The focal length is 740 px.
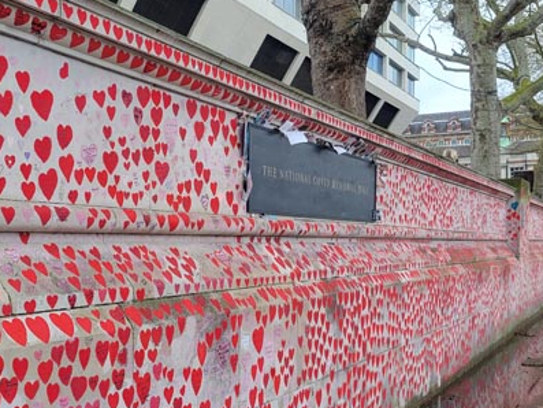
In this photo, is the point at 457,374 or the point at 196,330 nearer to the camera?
the point at 196,330

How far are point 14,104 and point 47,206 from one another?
33cm

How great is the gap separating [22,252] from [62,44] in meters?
0.73

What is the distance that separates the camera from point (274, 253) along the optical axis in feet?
12.9

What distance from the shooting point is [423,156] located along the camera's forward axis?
6.82 meters

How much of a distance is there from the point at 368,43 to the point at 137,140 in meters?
5.62

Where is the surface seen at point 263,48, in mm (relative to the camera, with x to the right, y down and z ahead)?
(-431, -7406, 36278)

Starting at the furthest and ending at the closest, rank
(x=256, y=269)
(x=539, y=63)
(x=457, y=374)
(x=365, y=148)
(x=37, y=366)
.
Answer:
(x=539, y=63)
(x=457, y=374)
(x=365, y=148)
(x=256, y=269)
(x=37, y=366)

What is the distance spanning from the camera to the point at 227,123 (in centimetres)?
368

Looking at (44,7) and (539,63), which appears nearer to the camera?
(44,7)

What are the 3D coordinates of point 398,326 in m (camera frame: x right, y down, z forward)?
(0.93, 0.90, 5.44)

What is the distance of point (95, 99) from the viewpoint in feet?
8.80

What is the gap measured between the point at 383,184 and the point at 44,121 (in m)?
3.78

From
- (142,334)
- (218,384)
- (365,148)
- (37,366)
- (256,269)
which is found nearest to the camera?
(37,366)

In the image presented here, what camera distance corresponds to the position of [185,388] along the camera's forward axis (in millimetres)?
2863

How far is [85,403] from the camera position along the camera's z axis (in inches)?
90.9

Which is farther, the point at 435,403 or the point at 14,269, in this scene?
the point at 435,403

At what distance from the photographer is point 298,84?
4067 cm

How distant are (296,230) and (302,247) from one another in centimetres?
14

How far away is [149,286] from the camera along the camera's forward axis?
277 centimetres

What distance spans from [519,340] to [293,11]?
30.6 m

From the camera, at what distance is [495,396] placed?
6.74 metres

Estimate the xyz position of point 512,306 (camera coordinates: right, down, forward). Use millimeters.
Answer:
(3491, 1491, 10941)
